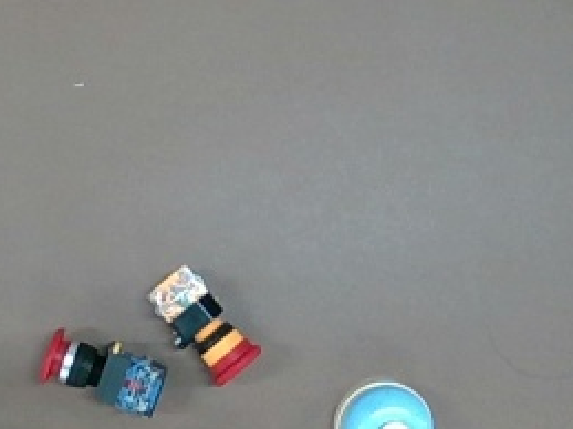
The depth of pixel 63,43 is 573 millimetres.
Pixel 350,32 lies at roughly 591 millimetres from the camera.
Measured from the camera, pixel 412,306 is 582 millimetres away.
